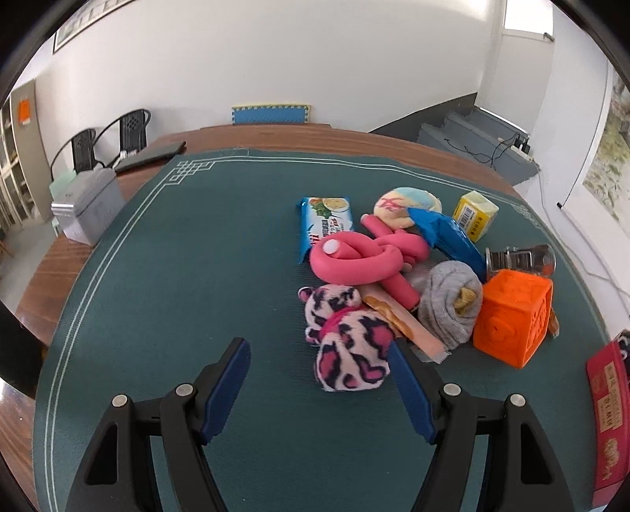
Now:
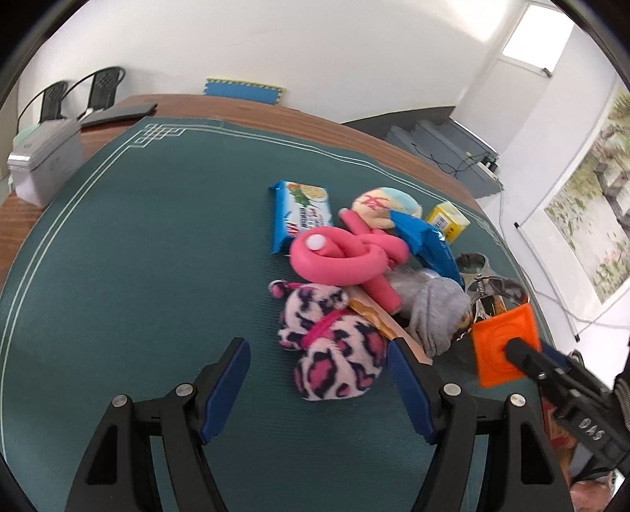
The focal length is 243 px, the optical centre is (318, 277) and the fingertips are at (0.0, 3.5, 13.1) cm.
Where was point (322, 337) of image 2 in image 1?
[331, 332]
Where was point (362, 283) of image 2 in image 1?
[379, 281]
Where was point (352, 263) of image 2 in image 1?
[366, 262]
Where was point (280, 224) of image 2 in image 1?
[305, 237]
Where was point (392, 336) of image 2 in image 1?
[404, 329]
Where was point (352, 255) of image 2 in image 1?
[367, 256]
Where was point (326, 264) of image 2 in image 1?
[340, 266]
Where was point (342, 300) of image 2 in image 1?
[353, 297]
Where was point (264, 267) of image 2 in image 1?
[292, 277]
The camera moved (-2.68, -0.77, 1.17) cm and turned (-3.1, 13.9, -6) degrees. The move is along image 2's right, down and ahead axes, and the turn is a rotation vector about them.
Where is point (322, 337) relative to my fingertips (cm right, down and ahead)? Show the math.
Same point in image 1: (331, 332)
Lens distortion: small
With the camera's turn undone = (331, 332) rotated by (3.1, -13.9, 6) degrees = (267, 317)
Shift in x = 267 - 322 = -55 px
Pixels from centre = 267 - 318 = -51 px
Depth = (focal length * move right - pixels from centre * move ahead) / shift = (243 * (-2.68) - (-51) * 1.17) / (-55) = (-651.24 - (-59.67)) / (-55) = -591.57 / (-55) = 10.8 cm
Right of the camera = (x - centre x) * depth / focal length = (322 - 318) * 10.8 / 243 = 0.2 cm
Down from the camera = (y - centre y) * depth / focal length = (337 - 277) * 10.8 / 243 = 2.7 cm
Offset = (right, down, depth) - fingertips = (0.2, 2.7, 10.8) - (0.0, 3.5, 13.1) = (0.2, -0.8, -2.3) cm
Is that point where the fingertips would close? maybe
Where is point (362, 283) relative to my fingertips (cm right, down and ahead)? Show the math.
Same point in image 1: (379, 281)
Lens distortion: small
With the camera's turn undone = (379, 281) rotated by (3.1, -13.9, 6) degrees = (319, 271)
Shift in x = 319 - 362 = -43 px
Pixels from centre = 319 - 318 = 1 px
Depth = (focal length * move right - pixels from centre * move ahead) / shift = (243 * (-2.68) - 1 * 1.17) / (-43) = (-651.24 - 1.17) / (-43) = -652.41 / (-43) = 15.2 cm
Right of the camera = (x - centre x) * depth / focal length = (362 - 318) * 15.2 / 243 = 2.8 cm
Down from the camera = (y - centre y) * depth / focal length = (283 - 277) * 15.2 / 243 = 0.4 cm
Offset = (right, down, depth) - fingertips = (2.8, 0.4, 15.2) - (0.0, 3.5, 13.1) = (2.8, -3.1, 2.1) cm
Is that point where the fingertips would close? no
